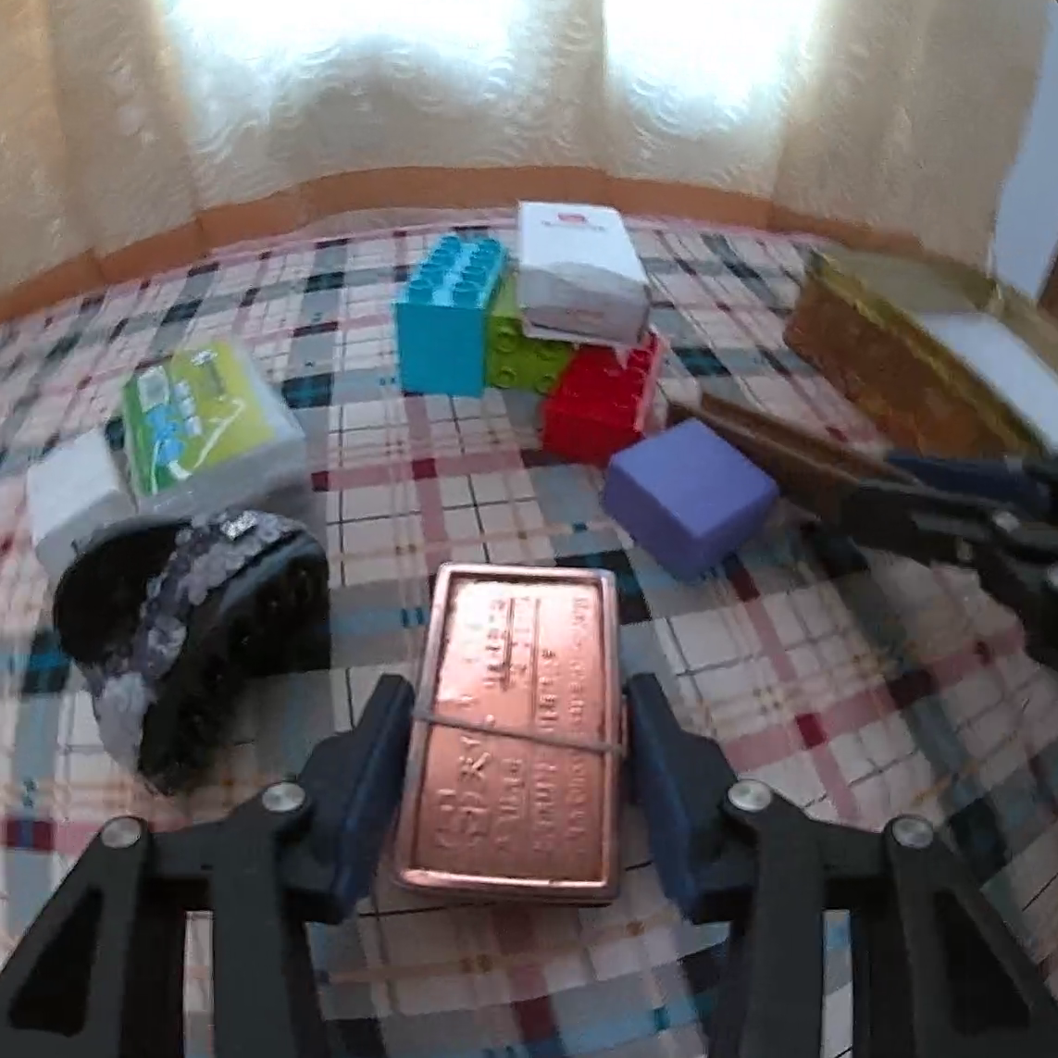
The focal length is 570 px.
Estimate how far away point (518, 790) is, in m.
0.100
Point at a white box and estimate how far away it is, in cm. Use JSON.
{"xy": [581, 275], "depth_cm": 15.8}
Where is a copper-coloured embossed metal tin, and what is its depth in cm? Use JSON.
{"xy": [510, 810], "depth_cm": 9.8}
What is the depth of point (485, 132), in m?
0.293
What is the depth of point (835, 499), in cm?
14.2
